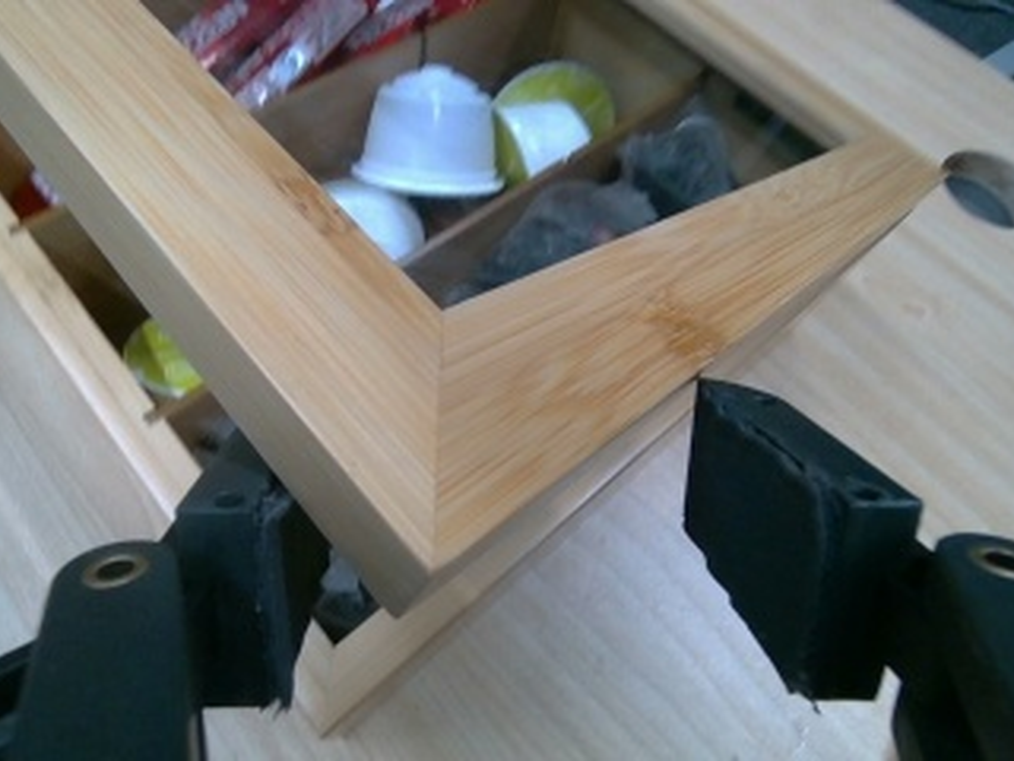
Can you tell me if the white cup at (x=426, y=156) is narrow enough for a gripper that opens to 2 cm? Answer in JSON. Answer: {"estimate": false}
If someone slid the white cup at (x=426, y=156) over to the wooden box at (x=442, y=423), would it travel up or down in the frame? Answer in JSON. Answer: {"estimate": "down"}
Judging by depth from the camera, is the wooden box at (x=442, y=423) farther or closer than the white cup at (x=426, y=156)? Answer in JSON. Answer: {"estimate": "closer"}
